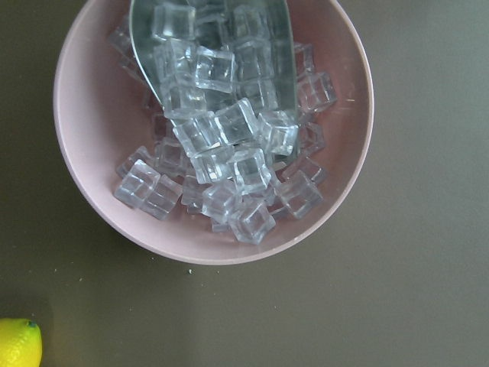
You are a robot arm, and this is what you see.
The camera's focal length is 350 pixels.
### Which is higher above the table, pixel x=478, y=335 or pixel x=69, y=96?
Pixel x=69, y=96.

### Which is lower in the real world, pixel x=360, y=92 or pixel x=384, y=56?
Pixel x=384, y=56.

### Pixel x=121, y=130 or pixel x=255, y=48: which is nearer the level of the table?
Pixel x=121, y=130.

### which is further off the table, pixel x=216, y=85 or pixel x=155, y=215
Pixel x=216, y=85.

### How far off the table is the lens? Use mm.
About 316 millimetres.

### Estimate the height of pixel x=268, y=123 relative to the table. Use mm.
About 86 millimetres.

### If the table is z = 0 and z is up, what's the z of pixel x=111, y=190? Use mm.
About 69 millimetres.

